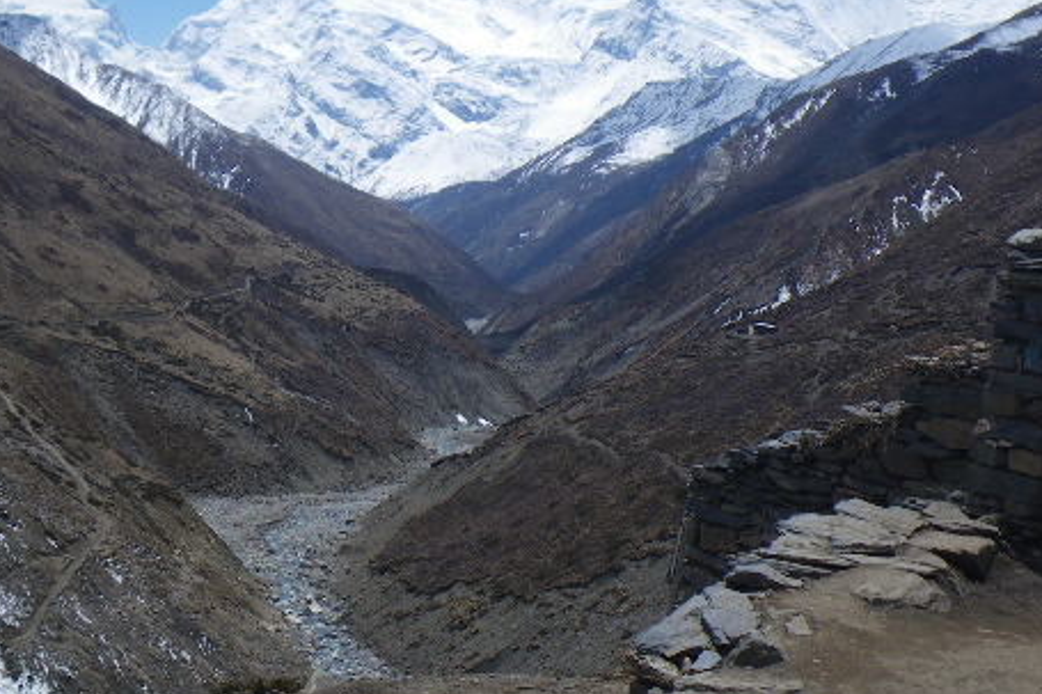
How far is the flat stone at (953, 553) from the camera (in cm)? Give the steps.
Opposite edges: (917, 532), (989, 575)
Actual span ≈ 36.9 cm
Span in pixels = sqrt((989 - 917)^2 + (575 - 532)^2) = 84 px
Focal length ≈ 1580 px
Distance from the camera = focal length * actual span / span in pixels = 1580 * 36.9 / 84 = 694.1 cm
